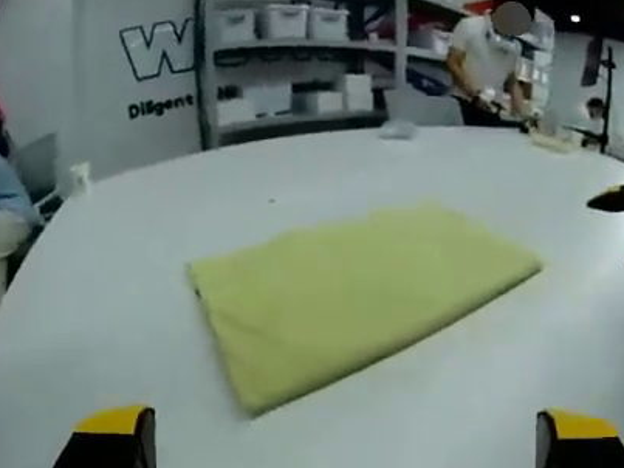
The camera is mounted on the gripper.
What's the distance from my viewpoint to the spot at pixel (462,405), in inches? Approximately 7.2 in.
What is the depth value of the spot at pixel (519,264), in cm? About 32.9 cm.
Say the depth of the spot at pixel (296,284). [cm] Approximately 31.8 cm.
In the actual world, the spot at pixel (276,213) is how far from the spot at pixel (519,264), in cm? Roughly 34.4 cm.
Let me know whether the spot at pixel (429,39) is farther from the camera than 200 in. no
